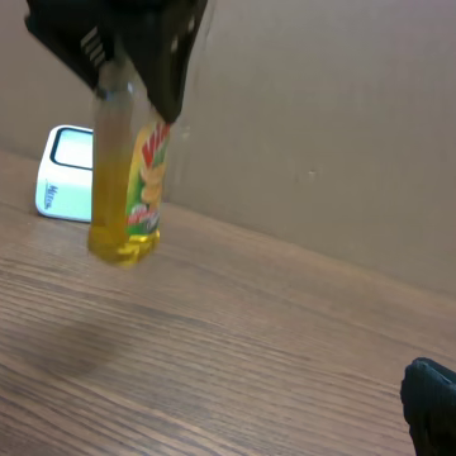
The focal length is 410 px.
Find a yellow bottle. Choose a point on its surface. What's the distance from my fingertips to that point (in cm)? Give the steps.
Where the fingertips would meet: at (205, 377), depth ≈ 9.5 cm
Yellow bottle: at (132, 131), depth ≈ 24.1 cm
Ahead = object depth - fingertip depth = 24.1 - 9.5 = 14.6 cm
Right of the fingertips ≈ -4.3 cm
Down from the fingertips ≈ -9.1 cm
Total distance = √(ahead² + right² + down²) = √(14.6² + (-4.3)² + (-9.1)²) = 17.7 cm
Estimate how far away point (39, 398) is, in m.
0.29
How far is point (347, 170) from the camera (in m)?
0.58
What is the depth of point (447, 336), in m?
0.51
